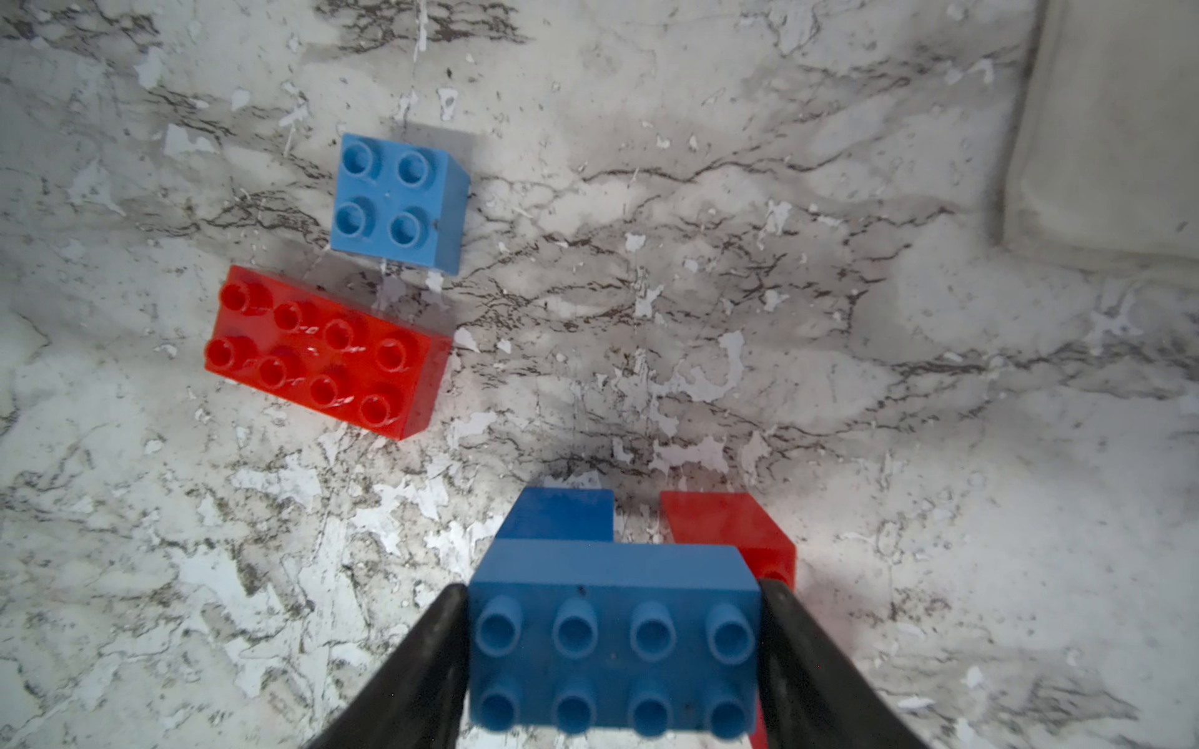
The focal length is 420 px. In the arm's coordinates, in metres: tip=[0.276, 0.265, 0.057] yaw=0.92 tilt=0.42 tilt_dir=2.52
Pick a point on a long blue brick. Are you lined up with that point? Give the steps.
Long blue brick: at (613, 655)
Spot straight below the gripper: (605, 612)
Offset right in the picture ~ 0.002 m
Offset up in the picture ~ -0.002 m
Picture right, in the arm's axes = (cos(yaw), sin(yaw)) = (cos(0.92), sin(0.92)) = (0.606, 0.796)
Picture up, in the arm's axes = (-sin(yaw), cos(yaw)) = (-0.796, 0.606)
Move = offset right * picture right + offset up * picture up = 0.002 * (0.606, 0.796) + (-0.002) * (-0.796, 0.606) = (0.003, 0.000) m
Goal = tip + move = (0.276, 0.265) + (0.003, 0.000) = (0.279, 0.265) m
Length of the move = sqrt(0.003**2 + 0.000**2) = 0.003 m
Lined up (within 0.02 m)? 0.003 < 0.02, so yes
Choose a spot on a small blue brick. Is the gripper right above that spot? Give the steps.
Small blue brick: at (557, 515)
Spot straight below the gripper: (605, 612)
Offset right in the picture ~ -0.014 m
Offset up in the picture ~ 0.010 m
Picture right, in the arm's axes = (cos(yaw), sin(yaw)) = (cos(0.92), sin(0.92)) = (0.606, 0.796)
Picture up, in the arm's axes = (-sin(yaw), cos(yaw)) = (-0.796, 0.606)
Move = offset right * picture right + offset up * picture up = -0.014 * (0.606, 0.796) + 0.010 * (-0.796, 0.606) = (-0.016, -0.005) m
Goal = tip + move = (0.276, 0.265) + (-0.016, -0.005) = (0.260, 0.260) m
Length of the move = sqrt((-0.016)**2 + (-0.005)**2) = 0.017 m
Lined up (within 0.02 m)? 0.017 < 0.02, so yes
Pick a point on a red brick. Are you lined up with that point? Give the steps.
Red brick: at (725, 527)
Spot straight below the gripper: (605, 612)
Offset right in the picture ~ 0.035 m
Offset up in the picture ~ 0.007 m
Picture right, in the arm's axes = (cos(yaw), sin(yaw)) = (cos(0.92), sin(0.92)) = (0.606, 0.796)
Picture up, in the arm's axes = (-sin(yaw), cos(yaw)) = (-0.796, 0.606)
Move = offset right * picture right + offset up * picture up = 0.035 * (0.606, 0.796) + 0.007 * (-0.796, 0.606) = (0.016, 0.032) m
Goal = tip + move = (0.276, 0.265) + (0.016, 0.032) = (0.292, 0.297) m
Length of the move = sqrt(0.016**2 + 0.032**2) = 0.036 m
Lined up (within 0.02 m)? 0.036 >= 0.02, so no
